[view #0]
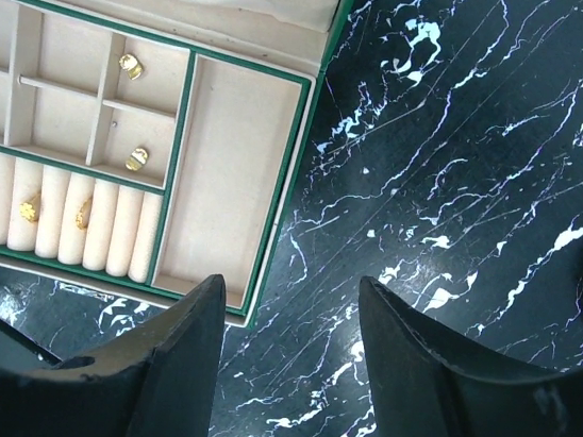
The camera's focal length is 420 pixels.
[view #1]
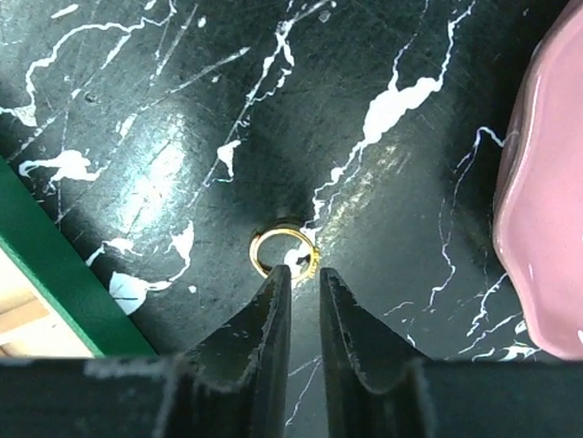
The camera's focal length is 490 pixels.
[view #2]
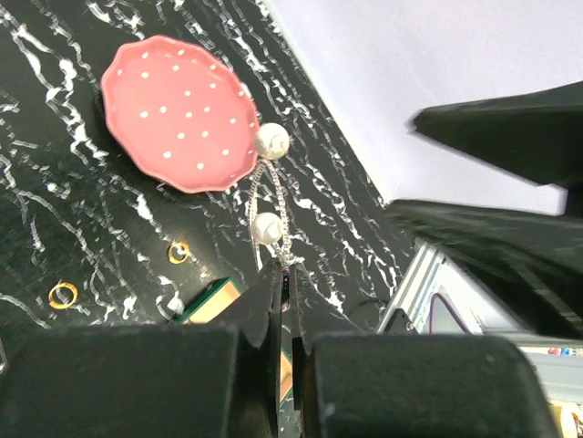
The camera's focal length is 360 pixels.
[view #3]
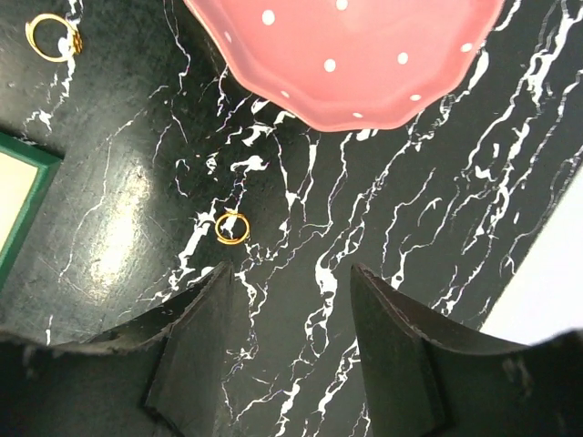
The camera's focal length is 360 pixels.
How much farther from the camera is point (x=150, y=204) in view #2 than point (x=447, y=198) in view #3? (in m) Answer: 0.107 m
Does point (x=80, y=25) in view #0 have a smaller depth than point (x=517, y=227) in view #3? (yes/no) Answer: Yes
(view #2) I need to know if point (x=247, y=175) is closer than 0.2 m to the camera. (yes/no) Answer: No
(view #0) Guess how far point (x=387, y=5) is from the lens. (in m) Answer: ~0.283 m
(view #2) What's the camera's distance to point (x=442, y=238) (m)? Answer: ~0.127 m
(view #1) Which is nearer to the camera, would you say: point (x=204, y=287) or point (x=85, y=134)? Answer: Point (x=85, y=134)
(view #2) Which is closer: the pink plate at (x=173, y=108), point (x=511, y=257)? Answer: Point (x=511, y=257)
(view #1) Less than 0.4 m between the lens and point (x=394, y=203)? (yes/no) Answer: Yes
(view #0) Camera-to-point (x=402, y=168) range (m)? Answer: ~0.310 m
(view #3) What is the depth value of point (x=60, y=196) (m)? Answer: ~0.197 m
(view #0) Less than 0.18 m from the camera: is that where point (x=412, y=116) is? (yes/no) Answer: No
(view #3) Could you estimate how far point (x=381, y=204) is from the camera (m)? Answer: ~0.264 m
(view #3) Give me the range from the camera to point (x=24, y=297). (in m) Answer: ~0.207 m
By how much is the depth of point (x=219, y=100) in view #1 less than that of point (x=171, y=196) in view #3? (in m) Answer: 0.074 m
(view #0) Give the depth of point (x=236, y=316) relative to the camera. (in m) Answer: ~0.277 m
